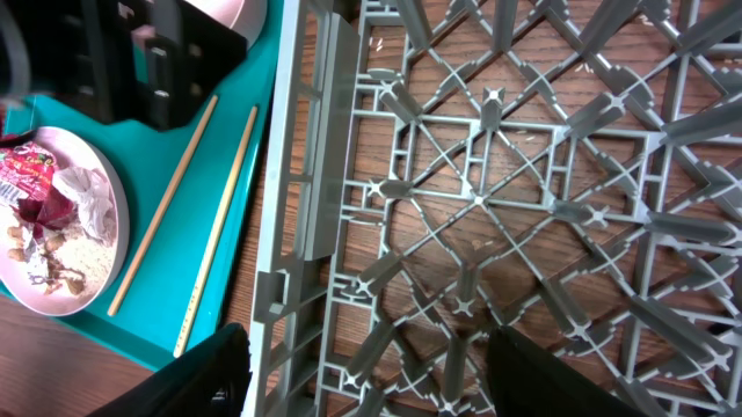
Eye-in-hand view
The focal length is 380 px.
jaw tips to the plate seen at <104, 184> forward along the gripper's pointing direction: 10.0 inches
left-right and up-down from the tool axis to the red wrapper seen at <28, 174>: left 13.2 inches / down 2.0 inches
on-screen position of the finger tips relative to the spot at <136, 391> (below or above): above
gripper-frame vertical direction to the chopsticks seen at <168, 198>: down
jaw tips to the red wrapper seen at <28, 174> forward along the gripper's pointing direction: 10.7 inches
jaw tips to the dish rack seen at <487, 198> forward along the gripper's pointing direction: 6.4 inches
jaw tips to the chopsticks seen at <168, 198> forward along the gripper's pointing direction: 9.5 inches
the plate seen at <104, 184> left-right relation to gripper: left
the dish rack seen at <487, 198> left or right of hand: right
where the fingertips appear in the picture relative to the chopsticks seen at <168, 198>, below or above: below
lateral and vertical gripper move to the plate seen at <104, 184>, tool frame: left 9.8 inches / down 2.2 inches
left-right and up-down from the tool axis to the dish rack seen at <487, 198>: right 3.2 inches / down 1.2 inches
